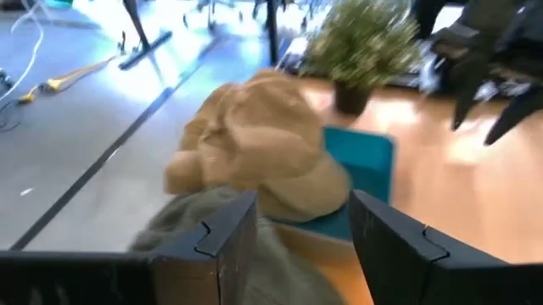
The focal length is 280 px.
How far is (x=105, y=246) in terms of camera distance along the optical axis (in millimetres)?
1327

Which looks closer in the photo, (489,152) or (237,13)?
(489,152)

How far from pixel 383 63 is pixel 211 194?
12.75 inches

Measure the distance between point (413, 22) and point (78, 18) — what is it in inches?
175.72

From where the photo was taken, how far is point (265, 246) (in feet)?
0.78

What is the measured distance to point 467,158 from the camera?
44.9cm

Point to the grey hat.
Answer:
(174, 230)

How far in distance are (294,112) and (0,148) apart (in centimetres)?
248.1

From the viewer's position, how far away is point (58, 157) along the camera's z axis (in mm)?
1800

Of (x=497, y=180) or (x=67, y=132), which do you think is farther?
(x=67, y=132)

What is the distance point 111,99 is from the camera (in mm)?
2233

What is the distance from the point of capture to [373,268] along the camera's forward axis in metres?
0.08

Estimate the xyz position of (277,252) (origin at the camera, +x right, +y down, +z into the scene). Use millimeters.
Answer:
(3, 85, 239)

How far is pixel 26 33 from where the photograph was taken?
3315 mm

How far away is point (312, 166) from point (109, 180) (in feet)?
5.42

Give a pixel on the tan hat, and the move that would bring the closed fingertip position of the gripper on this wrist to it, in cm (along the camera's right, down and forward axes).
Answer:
[254,145], offset (-3.1, -3.0, 18.2)

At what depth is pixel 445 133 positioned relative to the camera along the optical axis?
494mm

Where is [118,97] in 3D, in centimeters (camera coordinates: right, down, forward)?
(-128.2, -47.9, 224.7)
